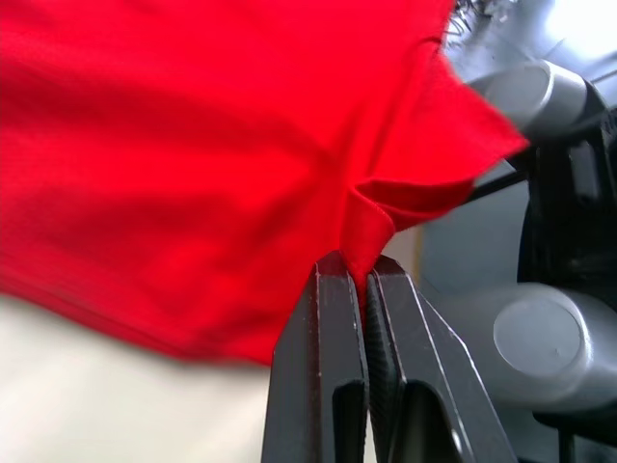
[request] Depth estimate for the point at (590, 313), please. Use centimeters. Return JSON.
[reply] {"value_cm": 27.1}
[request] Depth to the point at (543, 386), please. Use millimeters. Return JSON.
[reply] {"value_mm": 273}
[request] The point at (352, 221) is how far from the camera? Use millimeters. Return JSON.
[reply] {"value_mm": 82}
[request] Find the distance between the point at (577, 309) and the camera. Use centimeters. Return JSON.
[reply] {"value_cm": 27.5}
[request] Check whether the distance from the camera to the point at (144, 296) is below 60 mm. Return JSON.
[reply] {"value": false}
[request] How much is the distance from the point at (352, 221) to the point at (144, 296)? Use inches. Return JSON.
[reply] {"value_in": 3.0}
